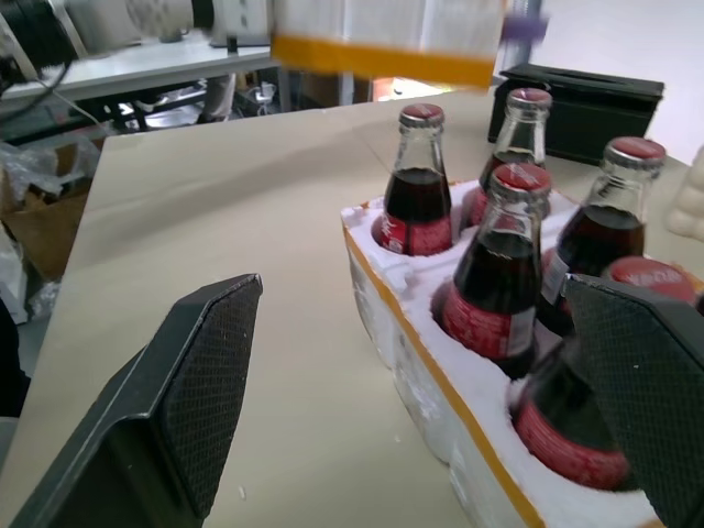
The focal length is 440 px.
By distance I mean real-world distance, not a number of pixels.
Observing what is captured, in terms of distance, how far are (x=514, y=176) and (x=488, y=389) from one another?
0.102 meters

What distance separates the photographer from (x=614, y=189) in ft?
0.747

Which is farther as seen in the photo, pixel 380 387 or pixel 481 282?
pixel 380 387

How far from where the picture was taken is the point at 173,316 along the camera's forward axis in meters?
0.075

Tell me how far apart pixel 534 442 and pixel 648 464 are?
120mm

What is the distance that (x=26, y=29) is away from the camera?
0.321 metres

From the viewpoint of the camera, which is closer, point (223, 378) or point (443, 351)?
point (223, 378)

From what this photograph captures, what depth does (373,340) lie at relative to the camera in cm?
34.5

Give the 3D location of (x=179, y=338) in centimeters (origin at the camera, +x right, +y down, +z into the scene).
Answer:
(-2.6, 1.2, 6.8)

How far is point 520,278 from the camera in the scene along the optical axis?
21.3 centimetres

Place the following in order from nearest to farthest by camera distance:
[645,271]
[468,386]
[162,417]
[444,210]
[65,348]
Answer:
[162,417], [645,271], [468,386], [444,210], [65,348]

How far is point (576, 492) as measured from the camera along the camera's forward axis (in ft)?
0.562

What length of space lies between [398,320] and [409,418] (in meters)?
0.091

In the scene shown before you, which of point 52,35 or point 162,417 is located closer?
point 162,417

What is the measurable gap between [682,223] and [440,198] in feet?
1.093

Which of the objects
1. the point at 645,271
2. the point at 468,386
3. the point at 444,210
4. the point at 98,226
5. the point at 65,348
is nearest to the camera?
the point at 645,271

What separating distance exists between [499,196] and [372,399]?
18.7 centimetres

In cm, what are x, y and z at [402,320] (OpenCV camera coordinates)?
(3.3, 3.3, 25.6)

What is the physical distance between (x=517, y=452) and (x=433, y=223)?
0.151m

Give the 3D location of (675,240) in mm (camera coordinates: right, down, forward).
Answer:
(353, -26, 461)

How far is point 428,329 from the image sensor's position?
236 mm

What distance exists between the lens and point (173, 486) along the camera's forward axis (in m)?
0.063

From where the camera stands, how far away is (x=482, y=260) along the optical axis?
0.216 meters
